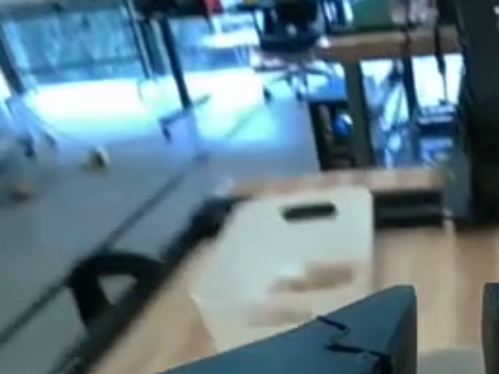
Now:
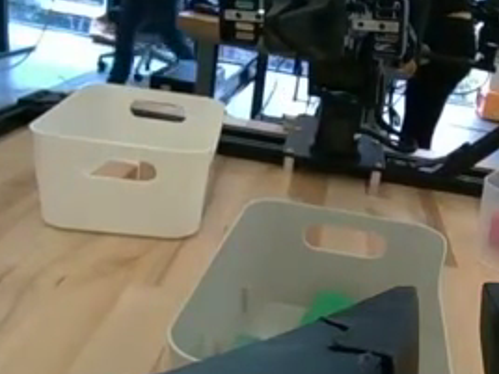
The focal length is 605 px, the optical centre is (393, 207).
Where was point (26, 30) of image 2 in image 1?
[201, 77]
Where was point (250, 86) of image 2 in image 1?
[400, 85]
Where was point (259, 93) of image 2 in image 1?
[411, 90]
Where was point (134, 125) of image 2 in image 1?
[289, 235]
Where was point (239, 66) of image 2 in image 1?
[385, 69]
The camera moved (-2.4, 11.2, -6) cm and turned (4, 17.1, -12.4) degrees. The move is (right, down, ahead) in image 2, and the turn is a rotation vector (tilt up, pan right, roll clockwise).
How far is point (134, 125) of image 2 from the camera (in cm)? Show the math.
Same point in image 1: (289, 235)
Lens distortion: small
Corrected for the turn = (289, 235) rotated by (-4, -17.1, 12.4) degrees = (78, 236)
Disparity in y = 236 − 125 = 111 px
Pixels from centre = 236 − 207 = 29 px
Depth = (focal length × move down − pixels from centre × move ahead) / disparity = (605 × 11.2 − 29 × (-6)) / 111 = (6776 − (-174)) / 111 = 6950 / 111 = 62.6 cm
